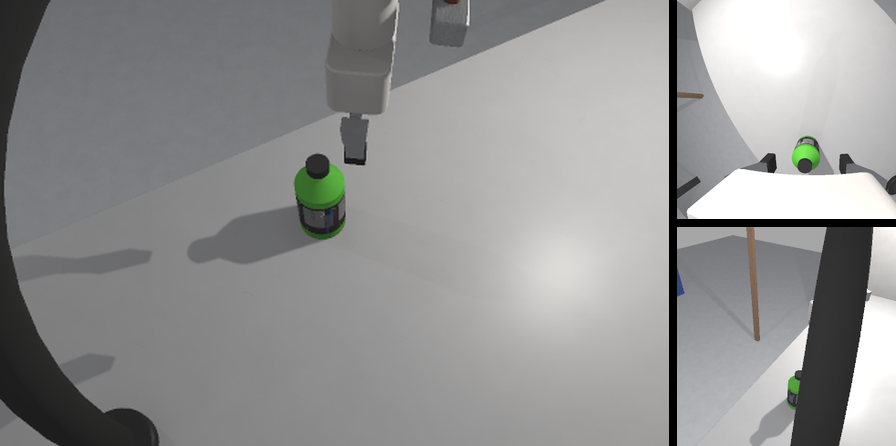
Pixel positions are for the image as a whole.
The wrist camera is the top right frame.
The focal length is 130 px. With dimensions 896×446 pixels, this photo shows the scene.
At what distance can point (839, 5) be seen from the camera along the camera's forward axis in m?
0.34

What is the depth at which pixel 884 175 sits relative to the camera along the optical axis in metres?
0.32

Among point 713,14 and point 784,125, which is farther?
point 713,14

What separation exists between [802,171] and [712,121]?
150.8 cm

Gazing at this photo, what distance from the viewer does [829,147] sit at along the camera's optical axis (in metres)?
0.36

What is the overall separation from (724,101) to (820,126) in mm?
339

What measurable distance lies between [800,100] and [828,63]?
0.14 meters

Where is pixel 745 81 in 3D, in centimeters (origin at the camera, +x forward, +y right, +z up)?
(41.1, -13.8, 9.1)

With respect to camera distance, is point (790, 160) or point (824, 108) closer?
point (824, 108)

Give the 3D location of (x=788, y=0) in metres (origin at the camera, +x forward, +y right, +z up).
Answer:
(0.374, -0.021, 0.408)

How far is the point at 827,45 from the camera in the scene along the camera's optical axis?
35.3cm

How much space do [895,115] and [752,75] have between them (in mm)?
489

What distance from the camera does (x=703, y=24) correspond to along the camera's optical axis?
0.46 metres

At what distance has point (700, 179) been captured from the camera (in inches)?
61.66

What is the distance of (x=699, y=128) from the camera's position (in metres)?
1.48

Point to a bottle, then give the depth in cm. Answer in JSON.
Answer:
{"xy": [806, 154], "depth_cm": 26.3}

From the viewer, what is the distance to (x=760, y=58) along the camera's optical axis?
0.40m

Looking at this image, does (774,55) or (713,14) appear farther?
(713,14)
